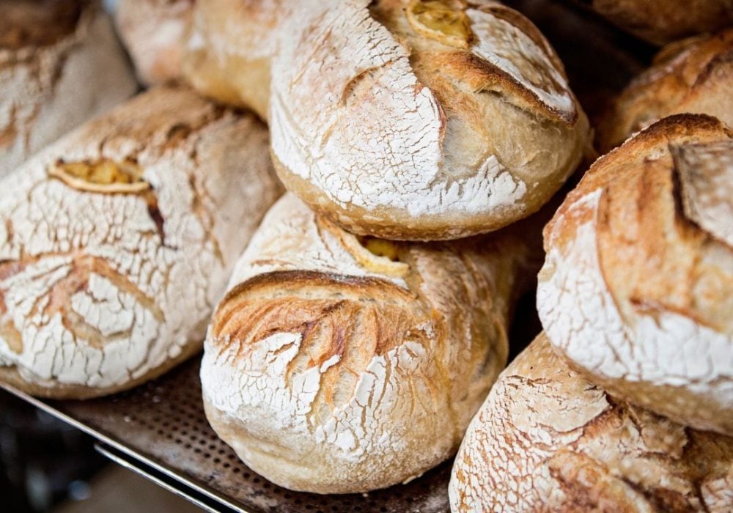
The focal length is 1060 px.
What's the range from the camera to the crusty bread loaf at pixel [356, 349], in millimetres? Answer in JSON. -> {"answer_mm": 434}
camera to point [409, 126] distance pls
Report lengths in millimetres. Answer in JSON. -> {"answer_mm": 423}
I need to know which is nearer the camera, point [312, 5] or point [547, 405]. Answer in JSON. -> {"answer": "point [547, 405]"}
Checking: how far is the crusty bread loaf at pixel [356, 349] from point [409, 126], in millimetres? Answer in JSON. -> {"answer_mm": 93}
